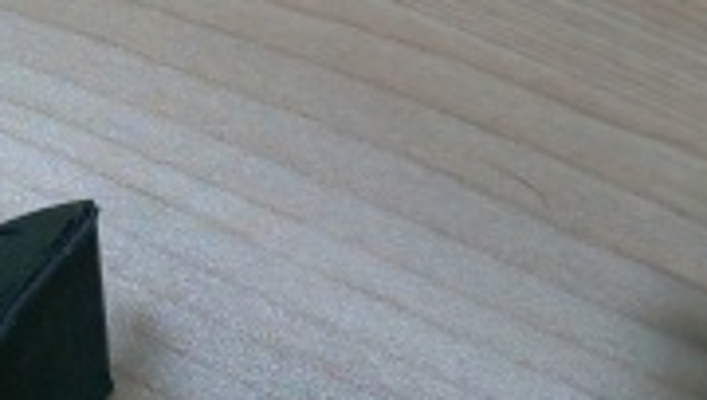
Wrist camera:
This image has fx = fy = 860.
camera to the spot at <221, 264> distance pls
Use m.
Close to 0.110 m.

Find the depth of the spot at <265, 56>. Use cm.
It's 12.4 cm away.

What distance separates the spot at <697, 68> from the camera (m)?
The spot at <697, 68> sits about 0.124 m away.

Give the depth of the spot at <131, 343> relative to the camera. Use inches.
That's 4.1 in.

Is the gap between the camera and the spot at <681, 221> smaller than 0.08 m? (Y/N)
N

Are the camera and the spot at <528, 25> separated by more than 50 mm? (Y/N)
Y

